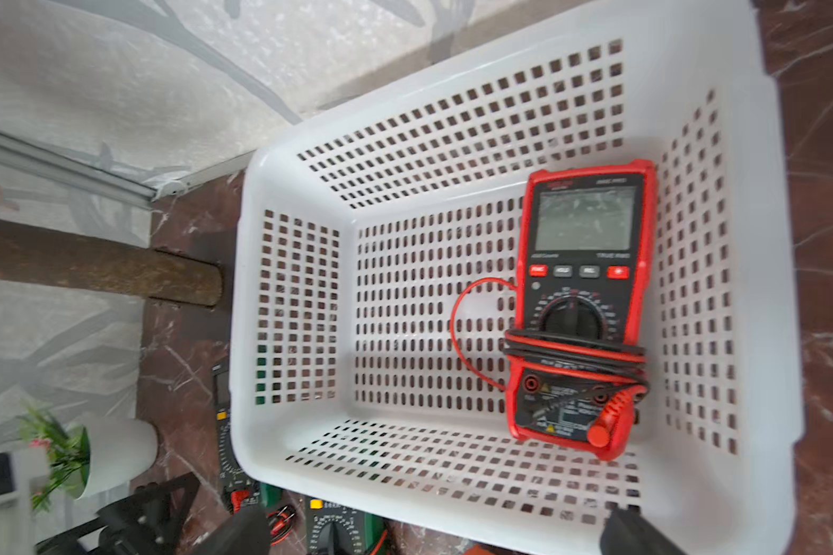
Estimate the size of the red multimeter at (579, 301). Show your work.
Physical span: about 16.4 cm
Opposite edges: (572, 448), (587, 168)
Span in pixels = sqrt((587 - 572)^2 + (448 - 168)^2) = 280 px
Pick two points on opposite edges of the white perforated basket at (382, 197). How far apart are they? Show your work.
Physical span: about 35.4 cm
Opposite edges: (235, 293), (794, 293)
Span in pixels = 794 - 235 = 559 px
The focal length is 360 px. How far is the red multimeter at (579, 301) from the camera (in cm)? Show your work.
Distance = focal length * physical span / span in pixels = 360 * 16.4 / 280 = 21.1 cm
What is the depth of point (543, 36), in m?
0.200
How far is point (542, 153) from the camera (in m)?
0.272
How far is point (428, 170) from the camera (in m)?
0.305
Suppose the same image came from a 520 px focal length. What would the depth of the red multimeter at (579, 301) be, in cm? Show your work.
Distance = focal length * physical span / span in pixels = 520 * 16.4 / 280 = 30.5 cm
